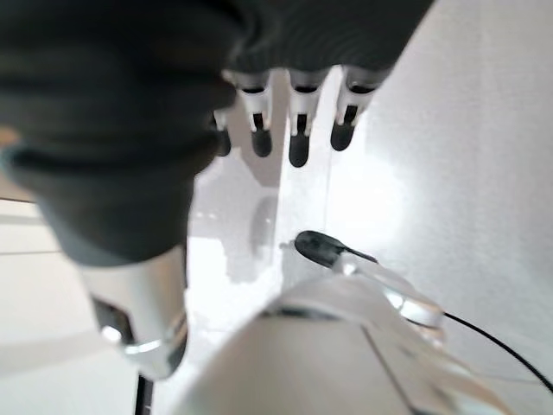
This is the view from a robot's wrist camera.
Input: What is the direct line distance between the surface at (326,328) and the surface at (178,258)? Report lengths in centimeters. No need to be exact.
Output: 10 cm
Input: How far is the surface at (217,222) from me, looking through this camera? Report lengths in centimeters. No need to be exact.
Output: 70 cm
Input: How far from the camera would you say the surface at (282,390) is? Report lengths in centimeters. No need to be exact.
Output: 11 cm
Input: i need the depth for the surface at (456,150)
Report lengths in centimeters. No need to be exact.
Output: 66 cm
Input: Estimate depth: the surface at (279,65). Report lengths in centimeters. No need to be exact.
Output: 8 cm
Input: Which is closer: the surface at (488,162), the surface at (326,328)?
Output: The surface at (326,328)
